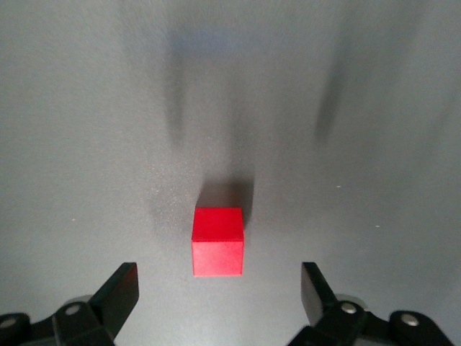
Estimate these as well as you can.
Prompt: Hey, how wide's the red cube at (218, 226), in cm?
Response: around 3.3 centimeters

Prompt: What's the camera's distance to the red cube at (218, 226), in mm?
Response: around 189 millimeters

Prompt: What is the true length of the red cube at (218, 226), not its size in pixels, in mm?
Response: around 47 millimeters

